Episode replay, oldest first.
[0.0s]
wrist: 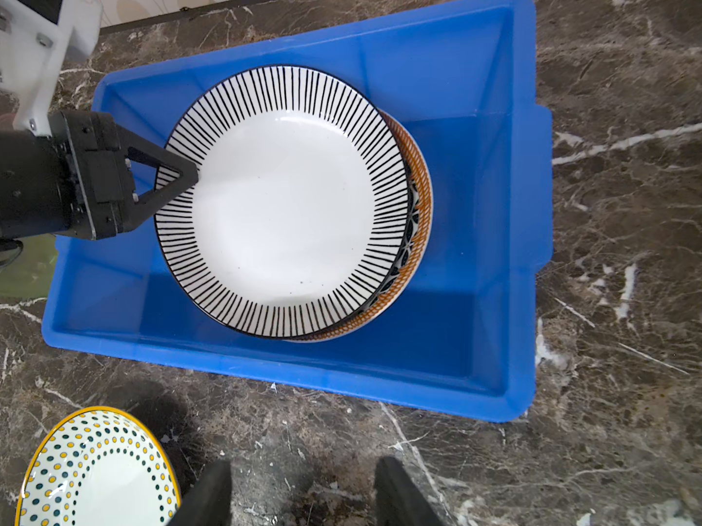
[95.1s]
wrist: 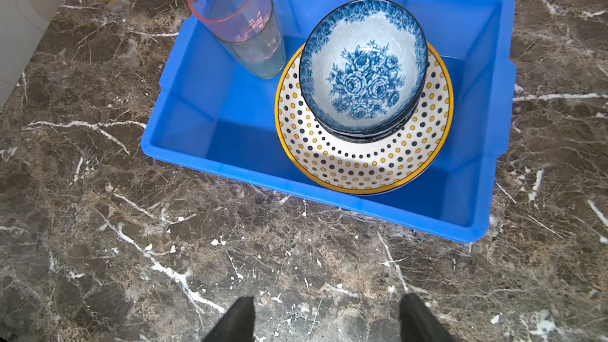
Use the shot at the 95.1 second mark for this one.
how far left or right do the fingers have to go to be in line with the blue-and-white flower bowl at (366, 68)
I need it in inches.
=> Right 1.8 inches
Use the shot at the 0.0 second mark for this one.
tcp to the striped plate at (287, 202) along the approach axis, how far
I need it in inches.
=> Approximately 8.6 inches
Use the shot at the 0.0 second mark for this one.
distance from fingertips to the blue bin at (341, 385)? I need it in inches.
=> Approximately 4.0 inches
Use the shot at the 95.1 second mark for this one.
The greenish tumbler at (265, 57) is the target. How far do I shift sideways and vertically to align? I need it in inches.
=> Left 3.1 inches and up 2.1 inches
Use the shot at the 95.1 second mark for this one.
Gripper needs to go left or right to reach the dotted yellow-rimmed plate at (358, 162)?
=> Right
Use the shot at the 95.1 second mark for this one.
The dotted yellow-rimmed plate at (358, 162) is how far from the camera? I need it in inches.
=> Approximately 12.1 inches
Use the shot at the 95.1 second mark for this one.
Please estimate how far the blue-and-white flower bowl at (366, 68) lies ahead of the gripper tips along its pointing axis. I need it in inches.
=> Approximately 9.1 inches
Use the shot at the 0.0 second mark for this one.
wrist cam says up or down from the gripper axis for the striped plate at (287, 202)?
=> Up
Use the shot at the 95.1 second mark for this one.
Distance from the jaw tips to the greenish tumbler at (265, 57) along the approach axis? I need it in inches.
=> Approximately 11.8 inches
